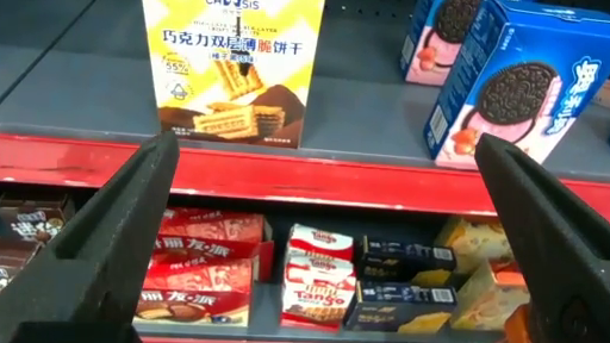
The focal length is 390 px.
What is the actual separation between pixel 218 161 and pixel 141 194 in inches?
9.68

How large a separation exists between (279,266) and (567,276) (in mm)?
645

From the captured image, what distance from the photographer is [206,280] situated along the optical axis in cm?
56.0

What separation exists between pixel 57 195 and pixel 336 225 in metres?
0.476

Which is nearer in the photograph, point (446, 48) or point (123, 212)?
point (123, 212)

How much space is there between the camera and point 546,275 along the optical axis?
0.091 metres

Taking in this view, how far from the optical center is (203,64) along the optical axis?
11.01 inches

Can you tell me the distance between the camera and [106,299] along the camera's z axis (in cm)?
7.8

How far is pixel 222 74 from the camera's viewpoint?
28.7cm

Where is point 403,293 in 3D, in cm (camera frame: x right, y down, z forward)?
(15.6, 19.3, 62.7)

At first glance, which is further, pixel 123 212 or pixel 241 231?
pixel 241 231

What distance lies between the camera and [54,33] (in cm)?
42.8

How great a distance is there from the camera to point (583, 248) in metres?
0.081

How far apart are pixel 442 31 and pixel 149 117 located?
0.313 m

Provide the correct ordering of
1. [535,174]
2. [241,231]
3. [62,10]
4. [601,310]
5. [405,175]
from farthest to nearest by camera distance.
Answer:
[241,231] > [62,10] > [405,175] > [535,174] > [601,310]

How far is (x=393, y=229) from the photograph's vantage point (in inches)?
30.90

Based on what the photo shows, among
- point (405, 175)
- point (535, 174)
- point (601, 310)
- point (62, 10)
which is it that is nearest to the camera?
point (601, 310)

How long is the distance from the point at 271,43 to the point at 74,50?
0.265 m

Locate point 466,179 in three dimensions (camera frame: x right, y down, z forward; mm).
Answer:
(150, 7, 362)

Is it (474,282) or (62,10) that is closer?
(62,10)

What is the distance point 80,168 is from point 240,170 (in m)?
0.138

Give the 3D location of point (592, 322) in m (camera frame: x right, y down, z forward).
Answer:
(0.055, 0.029, 0.076)

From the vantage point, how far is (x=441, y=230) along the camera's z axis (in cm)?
80.0
